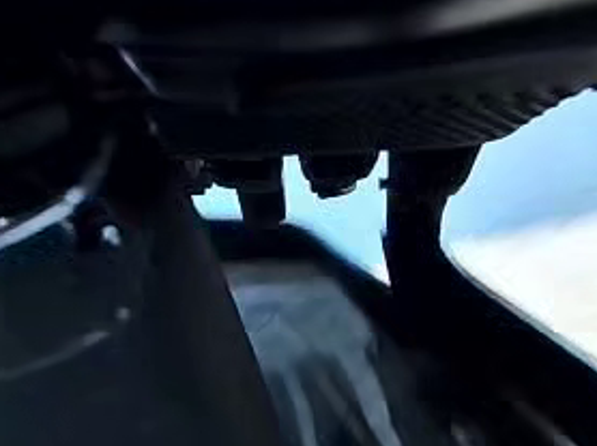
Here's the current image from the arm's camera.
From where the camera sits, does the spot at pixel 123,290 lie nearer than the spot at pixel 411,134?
yes
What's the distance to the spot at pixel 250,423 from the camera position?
6.4 cm
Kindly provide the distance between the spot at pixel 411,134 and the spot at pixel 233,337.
3.5 cm
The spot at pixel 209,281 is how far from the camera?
6.2 cm
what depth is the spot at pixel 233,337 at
6.4 cm
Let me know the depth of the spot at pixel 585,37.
6.6 cm
